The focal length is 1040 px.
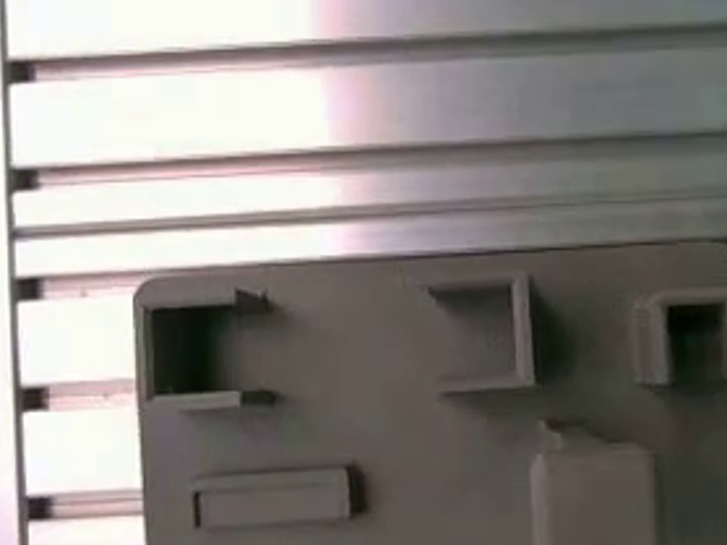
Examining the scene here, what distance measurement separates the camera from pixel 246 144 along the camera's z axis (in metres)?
0.391

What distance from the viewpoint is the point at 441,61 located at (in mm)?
384

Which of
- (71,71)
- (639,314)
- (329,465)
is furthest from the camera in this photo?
(71,71)

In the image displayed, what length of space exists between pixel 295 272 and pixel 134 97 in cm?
8.9

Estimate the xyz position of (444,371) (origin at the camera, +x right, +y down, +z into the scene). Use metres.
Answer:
(0.029, 0.035, 0.366)

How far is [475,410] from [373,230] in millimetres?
75

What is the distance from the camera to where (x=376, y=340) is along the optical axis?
0.371 metres

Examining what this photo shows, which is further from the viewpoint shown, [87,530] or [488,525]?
[87,530]

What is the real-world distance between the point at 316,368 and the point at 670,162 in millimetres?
148

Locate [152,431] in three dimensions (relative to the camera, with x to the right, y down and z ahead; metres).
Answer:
(-0.074, 0.057, 0.379)

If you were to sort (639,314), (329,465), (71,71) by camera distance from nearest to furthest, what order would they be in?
(639,314), (329,465), (71,71)

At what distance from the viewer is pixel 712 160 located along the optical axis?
0.367 metres

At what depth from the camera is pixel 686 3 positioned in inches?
14.71

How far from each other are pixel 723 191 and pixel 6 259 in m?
0.262

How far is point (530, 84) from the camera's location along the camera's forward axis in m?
0.378

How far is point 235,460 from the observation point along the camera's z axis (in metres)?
0.373

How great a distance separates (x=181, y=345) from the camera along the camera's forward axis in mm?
370

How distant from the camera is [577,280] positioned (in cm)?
36.6

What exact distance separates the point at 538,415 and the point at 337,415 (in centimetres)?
7.1

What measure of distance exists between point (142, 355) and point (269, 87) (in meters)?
0.113

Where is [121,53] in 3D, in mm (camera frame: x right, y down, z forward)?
(-87, -79, 402)

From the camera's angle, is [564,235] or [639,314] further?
[564,235]

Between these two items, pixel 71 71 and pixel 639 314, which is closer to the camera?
pixel 639 314
